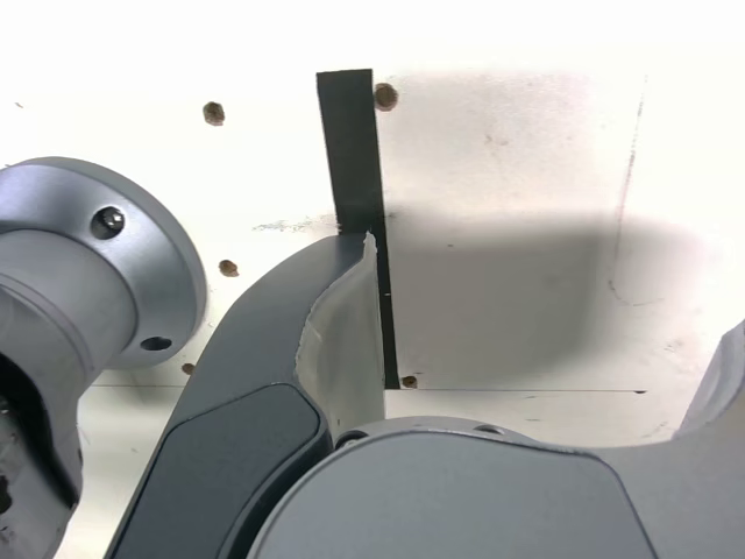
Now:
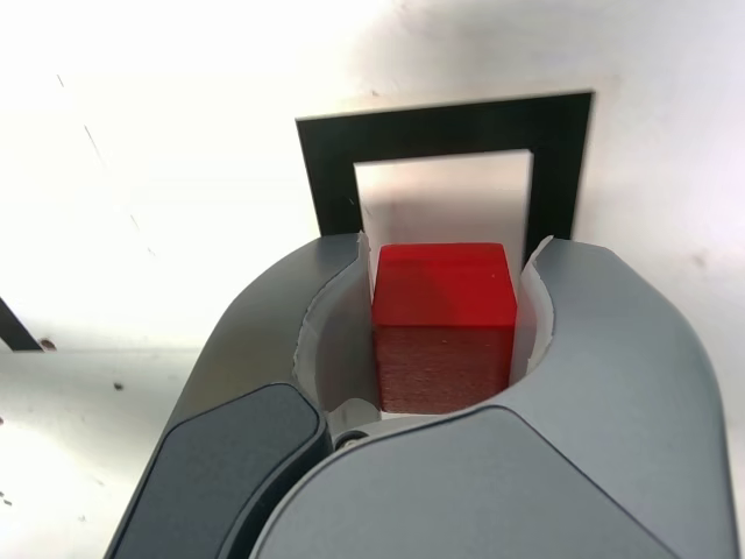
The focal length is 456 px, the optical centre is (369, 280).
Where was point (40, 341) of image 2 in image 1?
[402, 379]
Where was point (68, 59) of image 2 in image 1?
[665, 89]
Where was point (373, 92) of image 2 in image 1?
out of view
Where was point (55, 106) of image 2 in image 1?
[615, 134]
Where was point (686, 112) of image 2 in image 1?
out of view
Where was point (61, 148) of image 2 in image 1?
[589, 176]
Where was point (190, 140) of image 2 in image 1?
[741, 174]
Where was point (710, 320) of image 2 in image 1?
out of view
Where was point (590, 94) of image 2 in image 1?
out of view
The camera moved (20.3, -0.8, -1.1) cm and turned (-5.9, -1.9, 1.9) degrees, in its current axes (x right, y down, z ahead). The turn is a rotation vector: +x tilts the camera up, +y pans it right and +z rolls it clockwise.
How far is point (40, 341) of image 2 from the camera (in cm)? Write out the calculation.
In image 1: (402, 379)
Lens distortion: small
Corrected for the turn = (402, 379) rotated by (5.9, 1.9, -1.9) degrees = (419, 330)
Shift in x = 419 - 40 = 379 px
Pixels from centre = 419 - 369 = 50 px
Depth = (focal length * move right - pixels from centre * move ahead) / shift = (456 * 20.3 - 50 * (-1.1)) / 379 = (9256.8 - (-55)) / 379 = 9311.8 / 379 = 24.6 cm
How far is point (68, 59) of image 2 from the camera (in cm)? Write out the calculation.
In image 1: (665, 89)
Lens distortion: small
Corrected for the turn = (665, 89) rotated by (5.9, 1.9, -1.9) degrees = (696, 15)
Shift in x = 696 - 68 = 628 px
Pixels from centre = 696 - 369 = 327 px
Depth = (focal length * move right - pixels from centre * move ahead) / shift = (456 * 20.3 - 327 * (-1.1)) / 628 = (9256.8 - (-359.7)) / 628 = 9616.5 / 628 = 15.3 cm
